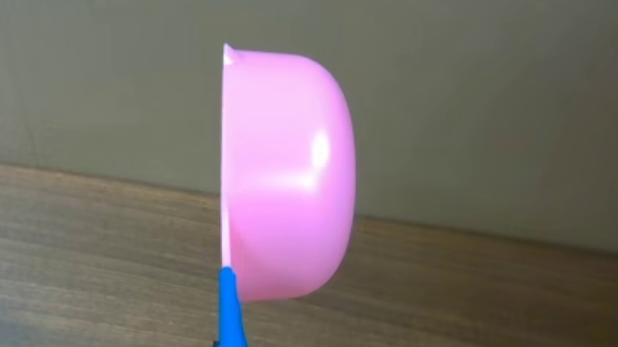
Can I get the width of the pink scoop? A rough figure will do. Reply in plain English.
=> Best guess: 0.03 m.
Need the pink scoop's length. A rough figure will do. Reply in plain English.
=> close to 0.06 m
